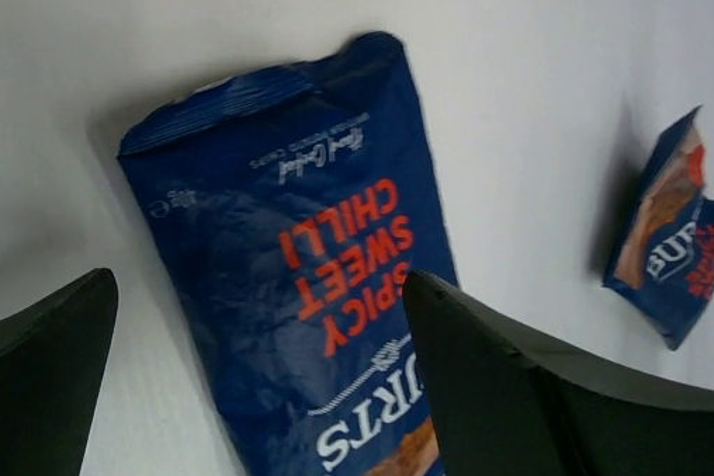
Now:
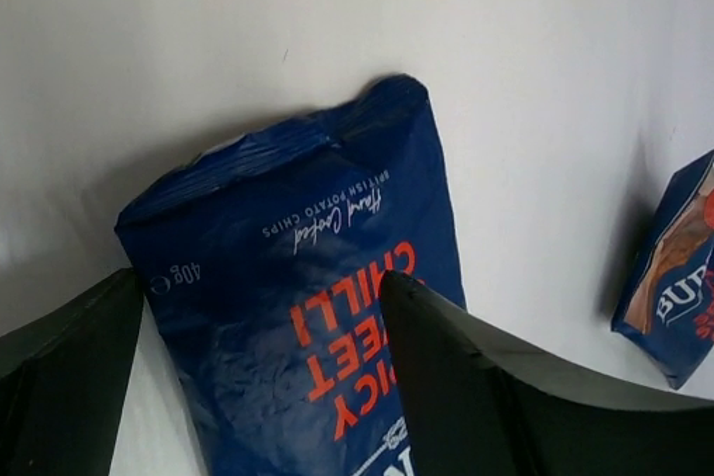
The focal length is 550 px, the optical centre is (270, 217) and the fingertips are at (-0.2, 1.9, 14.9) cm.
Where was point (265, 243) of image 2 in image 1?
[253, 174]
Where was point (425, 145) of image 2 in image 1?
[402, 93]
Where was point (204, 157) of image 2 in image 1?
[196, 95]
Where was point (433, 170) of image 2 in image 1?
[411, 116]
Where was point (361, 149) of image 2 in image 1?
[342, 94]
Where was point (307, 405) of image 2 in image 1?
[298, 323]
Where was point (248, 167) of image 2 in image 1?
[236, 108]
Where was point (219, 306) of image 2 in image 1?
[213, 229]
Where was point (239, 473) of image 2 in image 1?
[238, 389]
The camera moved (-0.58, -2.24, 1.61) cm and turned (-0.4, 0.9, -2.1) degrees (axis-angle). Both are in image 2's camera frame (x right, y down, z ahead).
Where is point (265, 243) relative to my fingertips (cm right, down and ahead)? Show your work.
Match in image 1: (253, 174)
Lens distortion: small
With the camera's turn undone = (253, 174) rotated by (0.4, -0.9, 2.1) degrees = (246, 169)
Parallax in y = 169 - 243 = -74 px
Pixels from centre = 169 - 217 = -48 px
Depth = (focal length * move down - pixels from centre * move ahead) / parallax = (550 * (-2.24) - (-48) * 1.61) / (-74) = (-1232 - (-77.28)) / (-74) = -1154.72 / (-74) = 15.6 cm
Right of the camera = (x - centre x) * depth / focal length = (265 - 270) * 15.6 / 550 = -0.1 cm
Down from the camera = (y - centre y) * depth / focal length = (243 - 217) * 15.6 / 550 = 0.7 cm
Offset = (right, down, depth) - fingertips = (-0.1, 0.7, 15.6) - (-0.2, 1.9, 14.9) = (0.1, -1.2, 0.7) cm
Between the fingers? maybe
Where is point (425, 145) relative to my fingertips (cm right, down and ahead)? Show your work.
Match in image 1: (402, 93)
Lens distortion: small
With the camera's turn undone = (402, 93) rotated by (0.4, -0.9, 2.1) degrees = (398, 94)
Parallax in y = 94 - 145 = -51 px
Pixels from centre = 94 - 217 = -123 px
Depth = (focal length * move down - pixels from centre * move ahead) / parallax = (550 * (-2.24) - (-123) * 1.61) / (-51) = (-1232 - (-198.03)) / (-51) = -1033.97 / (-51) = 20.3 cm
Right of the camera = (x - centre x) * depth / focal length = (425 - 270) * 20.3 / 550 = 5.7 cm
Down from the camera = (y - centre y) * depth / focal length = (145 - 217) * 20.3 / 550 = -2.7 cm
Offset = (right, down, depth) - fingertips = (5.7, -2.7, 20.3) - (-0.2, 1.9, 14.9) = (5.9, -4.6, 5.4) cm
Between the fingers? no
